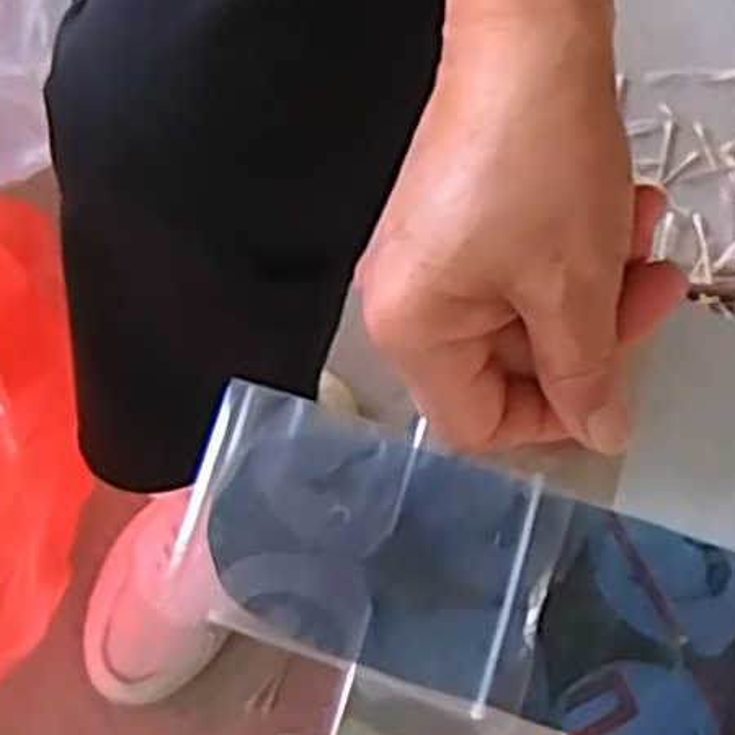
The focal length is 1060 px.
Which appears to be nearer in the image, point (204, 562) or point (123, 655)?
point (204, 562)

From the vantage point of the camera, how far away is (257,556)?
304mm

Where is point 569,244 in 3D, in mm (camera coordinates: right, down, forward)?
(48, -30, 257)

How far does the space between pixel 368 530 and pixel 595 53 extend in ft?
0.466

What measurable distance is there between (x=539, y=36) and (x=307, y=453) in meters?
0.132

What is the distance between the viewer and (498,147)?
254 mm

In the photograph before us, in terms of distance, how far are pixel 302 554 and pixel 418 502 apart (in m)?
0.036

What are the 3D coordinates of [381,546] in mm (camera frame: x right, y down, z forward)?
(3, 49, 305)

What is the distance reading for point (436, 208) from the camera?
0.866 feet

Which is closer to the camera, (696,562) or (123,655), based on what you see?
(696,562)

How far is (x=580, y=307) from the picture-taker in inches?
10.39

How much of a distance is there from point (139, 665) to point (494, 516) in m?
0.449

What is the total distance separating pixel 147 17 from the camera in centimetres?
30.2

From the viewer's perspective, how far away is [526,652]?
30.1cm

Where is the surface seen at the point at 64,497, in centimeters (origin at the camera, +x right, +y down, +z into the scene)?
(-19.7, 8.3, 67.8)

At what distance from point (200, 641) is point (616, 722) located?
0.440 meters

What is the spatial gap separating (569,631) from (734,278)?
1.810 ft

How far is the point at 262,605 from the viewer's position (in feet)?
0.993

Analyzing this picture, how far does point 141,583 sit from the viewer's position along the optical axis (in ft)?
2.255

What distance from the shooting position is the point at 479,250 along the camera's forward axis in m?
0.258
